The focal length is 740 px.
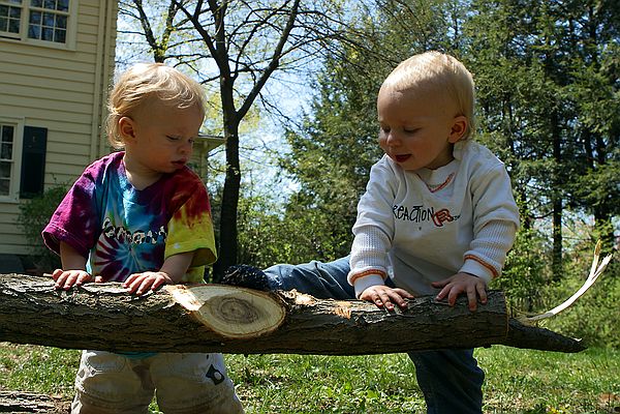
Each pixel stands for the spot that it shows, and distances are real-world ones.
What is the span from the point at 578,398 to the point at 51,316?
4242 mm

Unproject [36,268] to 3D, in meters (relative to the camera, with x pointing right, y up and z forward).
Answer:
(-4.86, -1.09, 13.20)

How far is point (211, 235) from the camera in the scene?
9.77ft

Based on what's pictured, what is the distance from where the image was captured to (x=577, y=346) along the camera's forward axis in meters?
2.98

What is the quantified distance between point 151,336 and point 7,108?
13.7 m

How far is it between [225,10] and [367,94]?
5.23 meters

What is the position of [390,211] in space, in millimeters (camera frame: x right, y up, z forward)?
(349, -20, 3234)

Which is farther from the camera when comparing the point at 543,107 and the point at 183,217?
the point at 543,107

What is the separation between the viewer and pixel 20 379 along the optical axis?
5.52 m

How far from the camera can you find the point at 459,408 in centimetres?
349

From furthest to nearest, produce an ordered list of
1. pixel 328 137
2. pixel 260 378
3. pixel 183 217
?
pixel 328 137, pixel 260 378, pixel 183 217

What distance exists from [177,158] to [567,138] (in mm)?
24546

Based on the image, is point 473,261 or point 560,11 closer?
point 473,261

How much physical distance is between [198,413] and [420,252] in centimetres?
116

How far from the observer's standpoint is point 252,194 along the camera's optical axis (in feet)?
88.9

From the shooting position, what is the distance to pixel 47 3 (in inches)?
610

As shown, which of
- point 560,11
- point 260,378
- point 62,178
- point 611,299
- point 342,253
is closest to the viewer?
point 260,378

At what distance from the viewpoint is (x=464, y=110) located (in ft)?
10.5

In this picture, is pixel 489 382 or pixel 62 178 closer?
pixel 489 382

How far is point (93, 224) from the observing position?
304 cm

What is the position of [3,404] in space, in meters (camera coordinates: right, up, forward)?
(-1.84, -1.18, 4.46)

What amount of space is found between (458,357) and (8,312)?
1.99 meters

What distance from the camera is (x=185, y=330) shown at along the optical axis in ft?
8.11
